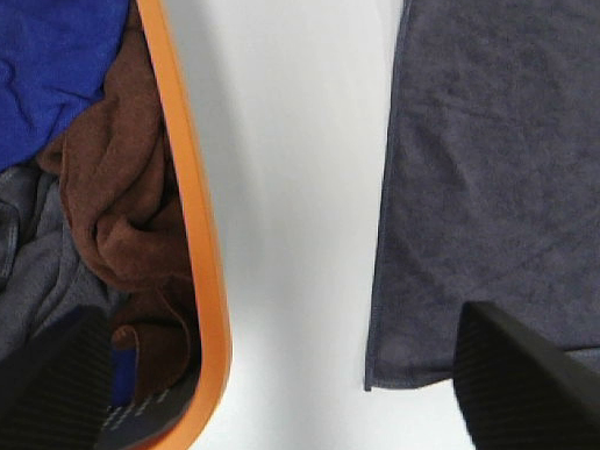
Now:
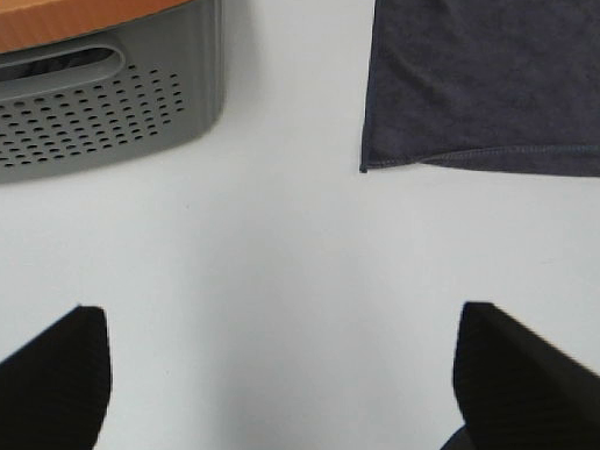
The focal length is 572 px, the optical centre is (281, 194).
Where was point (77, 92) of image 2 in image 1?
hidden
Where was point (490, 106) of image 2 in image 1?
[505, 303]
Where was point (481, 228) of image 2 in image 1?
hidden
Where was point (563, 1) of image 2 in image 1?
[595, 164]
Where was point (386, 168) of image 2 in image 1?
[392, 386]
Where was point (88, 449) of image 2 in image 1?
on the gripper
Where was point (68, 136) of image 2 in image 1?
hidden
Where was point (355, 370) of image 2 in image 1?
out of view
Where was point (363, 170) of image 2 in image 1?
[367, 388]
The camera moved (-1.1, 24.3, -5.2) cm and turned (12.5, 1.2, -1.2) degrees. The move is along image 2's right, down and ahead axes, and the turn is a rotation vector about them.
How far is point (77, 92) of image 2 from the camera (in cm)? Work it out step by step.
Match in image 1: hidden, so can't triangulate
Estimated depth ~ 31.5 cm
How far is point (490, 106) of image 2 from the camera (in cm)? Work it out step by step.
Match in image 1: (505, 303)
Lens distortion: small
With the camera's turn undone = (505, 303) rotated by (-12.5, -1.2, 1.2) degrees = (503, 444)
Shift in y = 444 - 106 = 338 px
Pixels from centre = 444 - 194 = 250 px
Depth = (focal length * move down - pixels from centre * move ahead) / shift = (572 * 24.3 - 250 * (-5.2)) / 338 = (13899.6 - (-1300)) / 338 = 15199.6 / 338 = 45.0 cm
